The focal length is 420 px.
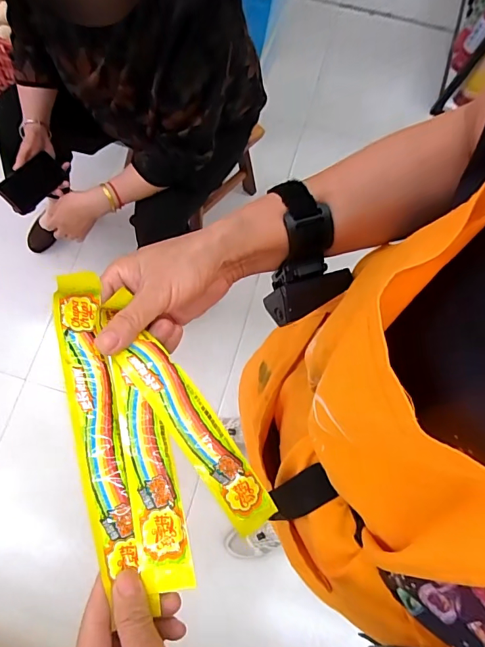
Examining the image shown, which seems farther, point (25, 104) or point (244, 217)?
point (25, 104)

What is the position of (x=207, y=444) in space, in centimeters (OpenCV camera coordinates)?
(-2.8, 8.8, 28.7)

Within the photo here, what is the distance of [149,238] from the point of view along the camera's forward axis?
1.00 metres

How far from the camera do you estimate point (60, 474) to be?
1.18 meters

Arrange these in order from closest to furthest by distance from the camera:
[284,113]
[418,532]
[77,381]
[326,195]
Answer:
[418,532], [77,381], [326,195], [284,113]

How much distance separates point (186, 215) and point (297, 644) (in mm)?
1218

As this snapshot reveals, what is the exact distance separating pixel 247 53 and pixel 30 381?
39.37 inches

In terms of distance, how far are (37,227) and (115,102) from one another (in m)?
0.69

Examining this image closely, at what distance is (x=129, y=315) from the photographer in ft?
0.94

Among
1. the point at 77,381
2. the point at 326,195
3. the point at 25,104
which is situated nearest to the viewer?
the point at 77,381

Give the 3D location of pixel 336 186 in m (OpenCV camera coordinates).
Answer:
(0.064, -0.098, 0.346)

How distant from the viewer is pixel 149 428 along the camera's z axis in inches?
10.73

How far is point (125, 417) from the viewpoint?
0.27m

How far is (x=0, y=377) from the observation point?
1182 millimetres

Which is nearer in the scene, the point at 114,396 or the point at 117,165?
the point at 114,396

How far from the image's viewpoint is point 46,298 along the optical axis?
1335 millimetres

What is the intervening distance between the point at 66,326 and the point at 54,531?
1.13 metres

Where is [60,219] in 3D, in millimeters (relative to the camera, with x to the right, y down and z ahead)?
(-386, -210, 851)

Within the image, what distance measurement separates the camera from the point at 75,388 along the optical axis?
0.27 metres

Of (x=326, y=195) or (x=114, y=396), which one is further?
(x=326, y=195)

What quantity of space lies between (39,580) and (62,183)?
41.56 inches

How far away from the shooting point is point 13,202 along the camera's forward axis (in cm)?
84.8

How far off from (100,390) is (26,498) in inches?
44.11
